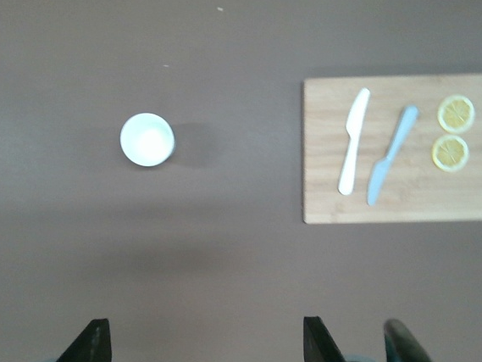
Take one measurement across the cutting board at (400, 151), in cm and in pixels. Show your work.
Physical size ≈ 23.9 cm
Endpoints: (399, 76), (401, 221)
Apparent size = √((401 − 399)² + (221 − 76)²) = 145 px
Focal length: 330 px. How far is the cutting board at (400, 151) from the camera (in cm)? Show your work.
Distance from the camera = focal length × physical size ÷ apparent size = 330 × 23.9 ÷ 145 = 54.4 cm
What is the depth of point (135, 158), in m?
0.491
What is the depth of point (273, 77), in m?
0.544
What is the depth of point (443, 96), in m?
0.531
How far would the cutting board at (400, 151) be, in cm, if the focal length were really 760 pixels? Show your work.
Distance from the camera = focal length × physical size ÷ apparent size = 760 × 23.9 ÷ 145 = 125.3 cm
